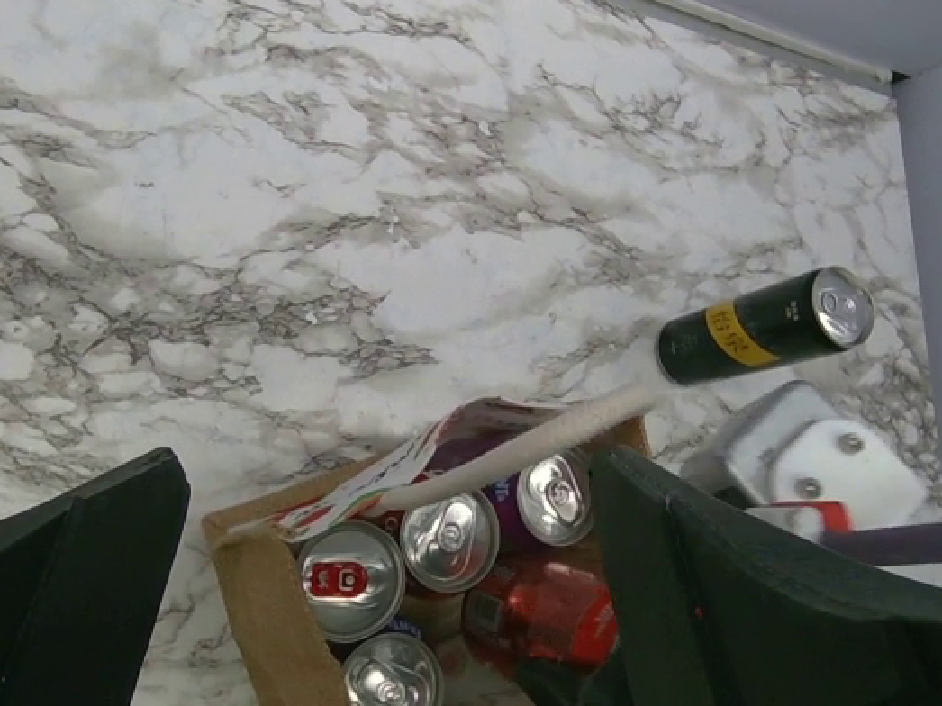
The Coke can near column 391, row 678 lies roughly 21.1cm from the fingertips.
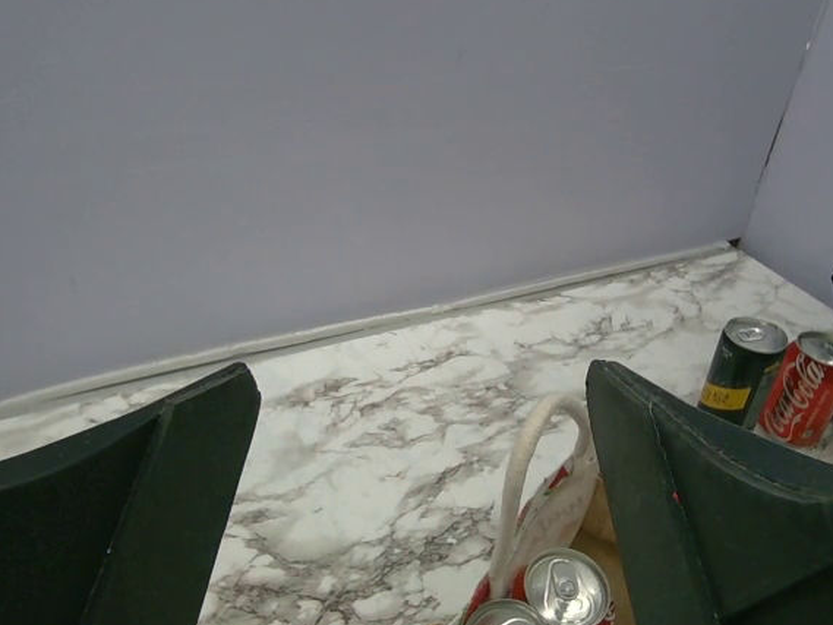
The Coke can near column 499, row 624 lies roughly 24.2cm from the fingertips.
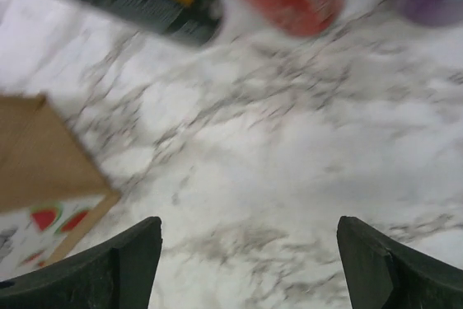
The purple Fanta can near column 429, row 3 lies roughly 18.4cm from the fingertips.
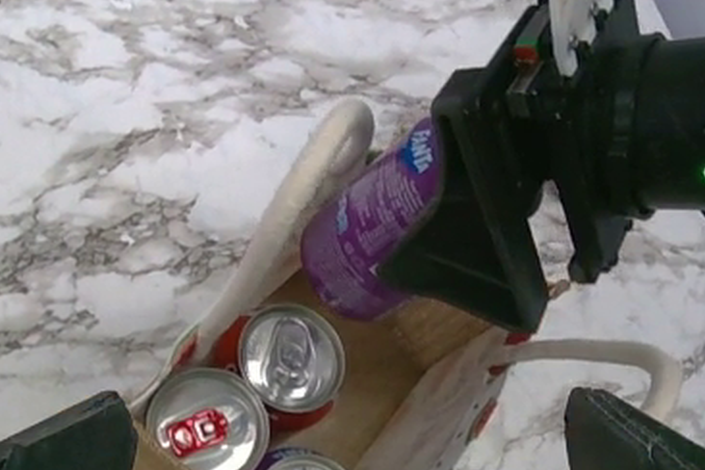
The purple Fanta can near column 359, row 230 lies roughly 19.2cm from the fingertips.
